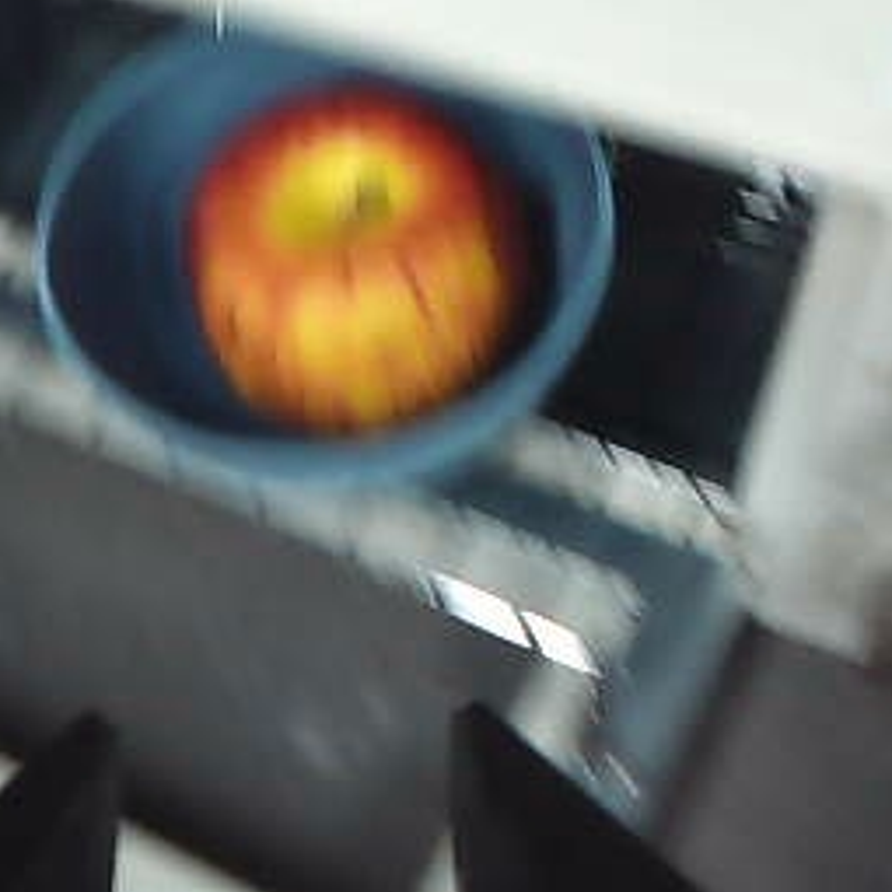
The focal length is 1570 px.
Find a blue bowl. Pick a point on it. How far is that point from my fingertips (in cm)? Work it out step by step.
Where the fingertips would meet: at (289, 762), depth: about 12.3 cm
Blue bowl: at (134, 152), depth: about 34.4 cm
Forward = object depth - fingertip depth = 34.4 - 12.3 = 22.1 cm
Right of the fingertips: about -3.2 cm
Down from the fingertips: about -8.0 cm
Distance = sqrt(forward^2 + right^2 + down^2) = sqrt(22.1^2 + (-3.2)^2 + (-8.0)^2) = 23.7 cm
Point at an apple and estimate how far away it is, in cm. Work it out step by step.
Location: (355, 232)
Edge pixels: (280, 105), (430, 406)
Size in the image = sqrt((430 - 280)^2 + (406 - 105)^2) = 336 px
Physical size: about 7.0 cm
Distance from the camera = focal length * physical size / size in the image = 1570 * 7.0 / 336 = 32.7 cm
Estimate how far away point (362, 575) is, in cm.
42.8
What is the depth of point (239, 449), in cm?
31.1
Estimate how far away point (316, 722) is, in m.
0.409
